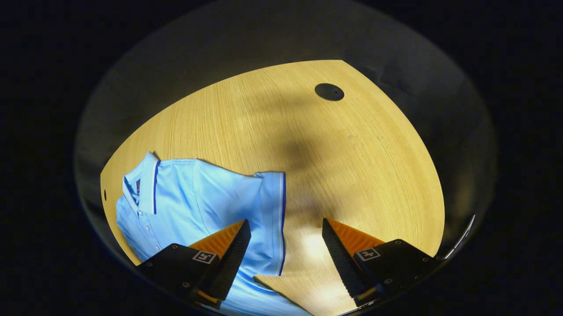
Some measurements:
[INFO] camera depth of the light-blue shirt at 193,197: 15.0 cm
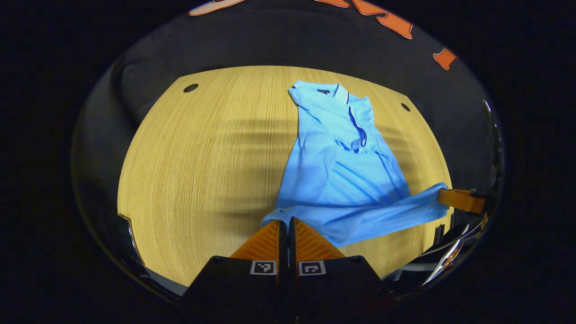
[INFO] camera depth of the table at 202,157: 25.5 cm
